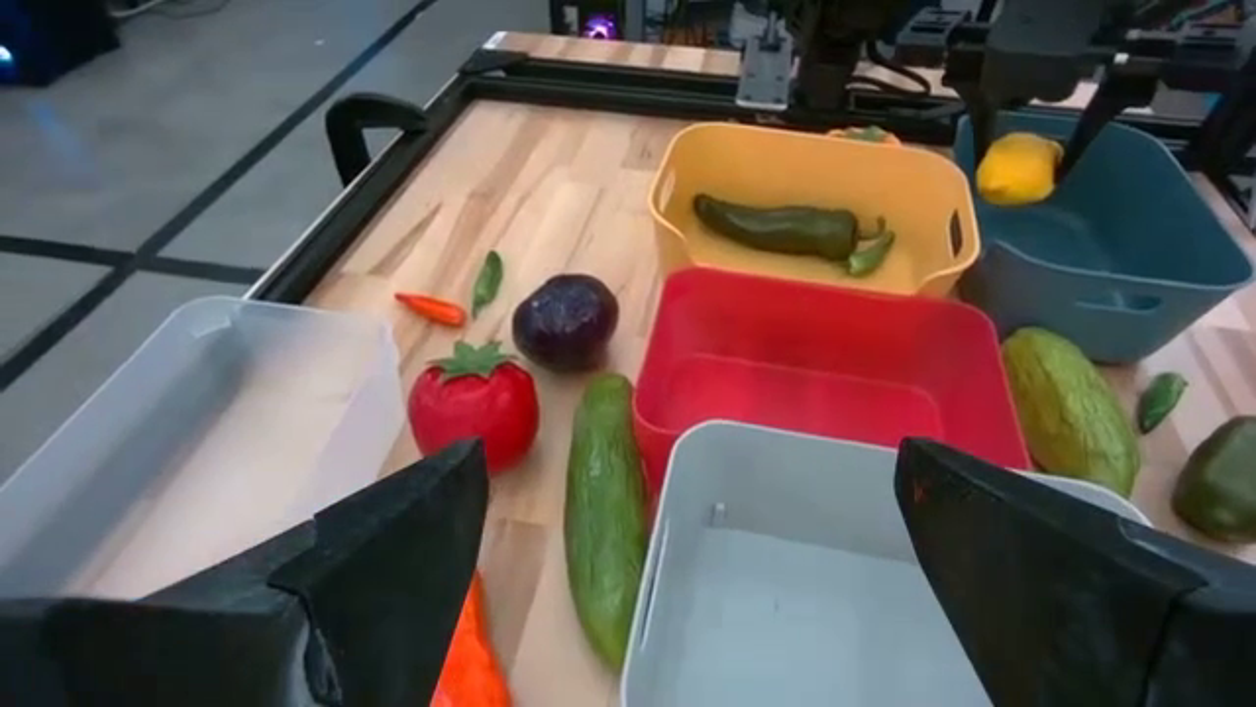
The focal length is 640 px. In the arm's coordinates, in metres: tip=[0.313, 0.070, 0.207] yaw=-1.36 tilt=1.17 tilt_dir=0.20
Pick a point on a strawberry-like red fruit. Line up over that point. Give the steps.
Strawberry-like red fruit: pixel (475, 405)
Going straight down, the gripper lands: below the image
Offset right in the image ≈ -0.087 m
Offset up in the image ≈ 0.147 m
Image right, in the arm's axes = (cos(yaw), sin(yaw)) = (cos(-1.36), sin(-1.36)) = (0.209, -0.978)
Image up, in the arm's axes = (-sin(yaw), cos(yaw)) = (0.978, 0.209)
Move = offset right × image right + offset up × image up = -0.087 × (0.209, -0.978) + 0.147 × (0.978, 0.209) = (0.126, 0.116) m
Goal = tip + move = (0.313, 0.070) + (0.126, 0.116) = (0.439, 0.186) m
Distance to move = √(0.126² + 0.116²) = 0.171 m
Lined up before moving (within 0.02 m)? 0.171 ≥ 0.02, so no
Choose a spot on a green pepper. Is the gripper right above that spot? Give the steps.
Green pepper: pixel (780, 224)
Going straight down, the gripper lands: below the image
Offset right in the image ≈ 0.101 m
Offset up in the image ≈ 0.358 m
Image right, in the arm's axes = (cos(yaw), sin(yaw)) = (cos(-1.36), sin(-1.36)) = (0.209, -0.978)
Image up, in the arm's axes = (-sin(yaw), cos(yaw)) = (0.978, 0.209)
Move = offset right × image right + offset up × image up = 0.101 × (0.209, -0.978) + 0.358 × (0.978, 0.209) = (0.371, -0.024) m
Goal = tip + move = (0.313, 0.070) + (0.371, -0.024) = (0.684, 0.046) m
Distance to move = √(0.371² + (-0.024)²) = 0.372 m
Lined up (within 0.02 m)? 0.372 ≥ 0.02, so no
